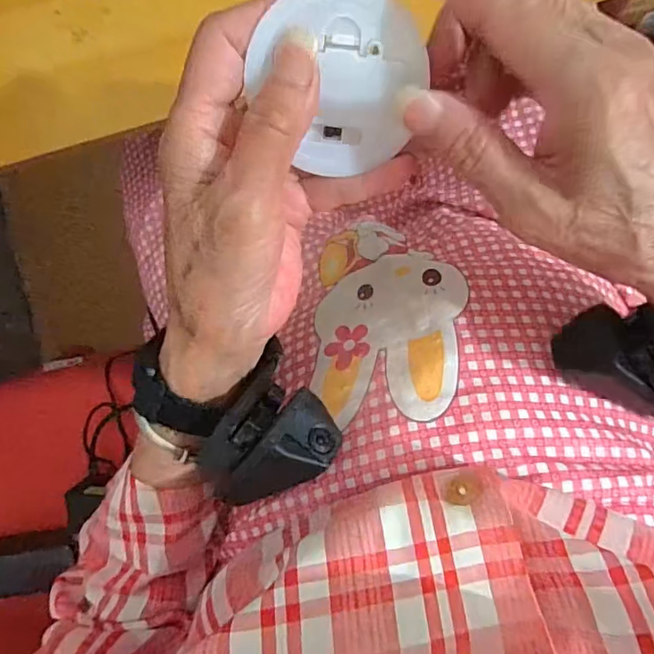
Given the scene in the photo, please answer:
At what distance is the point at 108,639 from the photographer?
0.803 feet

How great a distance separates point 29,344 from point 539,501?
1012mm

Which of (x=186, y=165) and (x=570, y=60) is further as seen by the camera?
(x=186, y=165)

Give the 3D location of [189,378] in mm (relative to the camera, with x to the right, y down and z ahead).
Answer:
(-55, 20, 205)

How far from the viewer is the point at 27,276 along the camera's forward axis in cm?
97.4

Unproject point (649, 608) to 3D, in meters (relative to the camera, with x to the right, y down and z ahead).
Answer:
(0.097, 0.084, 0.153)

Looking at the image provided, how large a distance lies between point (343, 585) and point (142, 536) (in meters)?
0.119

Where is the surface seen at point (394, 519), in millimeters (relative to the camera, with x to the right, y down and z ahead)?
(25, 69, 187)

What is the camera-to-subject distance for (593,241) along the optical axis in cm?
17.1

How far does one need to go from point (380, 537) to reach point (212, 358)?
0.091 metres

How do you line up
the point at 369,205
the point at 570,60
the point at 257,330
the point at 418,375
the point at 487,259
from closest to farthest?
the point at 570,60
the point at 257,330
the point at 418,375
the point at 487,259
the point at 369,205

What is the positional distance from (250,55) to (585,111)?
11.5 centimetres

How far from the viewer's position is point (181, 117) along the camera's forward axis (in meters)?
0.182

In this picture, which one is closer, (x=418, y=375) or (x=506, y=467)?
(x=506, y=467)

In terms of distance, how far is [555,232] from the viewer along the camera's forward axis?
17.2cm

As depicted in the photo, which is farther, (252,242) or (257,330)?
(257,330)

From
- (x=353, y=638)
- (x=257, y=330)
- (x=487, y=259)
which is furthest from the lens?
(x=487, y=259)

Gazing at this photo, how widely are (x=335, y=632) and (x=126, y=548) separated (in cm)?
12.7

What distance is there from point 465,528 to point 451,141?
0.135 m

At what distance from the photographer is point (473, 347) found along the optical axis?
23.8 cm

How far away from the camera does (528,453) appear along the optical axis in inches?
8.52

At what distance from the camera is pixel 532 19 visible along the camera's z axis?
148 mm

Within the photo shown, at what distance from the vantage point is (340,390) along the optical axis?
250 mm
